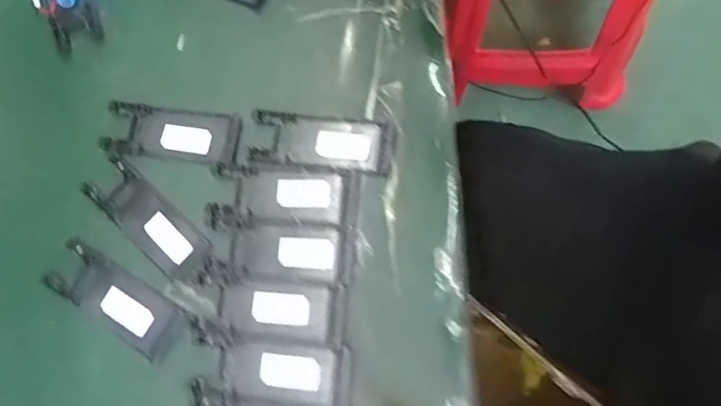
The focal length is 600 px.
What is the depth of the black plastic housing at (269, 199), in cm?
42.4
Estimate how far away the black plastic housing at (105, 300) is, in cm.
41.7
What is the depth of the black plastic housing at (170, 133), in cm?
45.0
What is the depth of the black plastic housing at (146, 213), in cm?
43.3
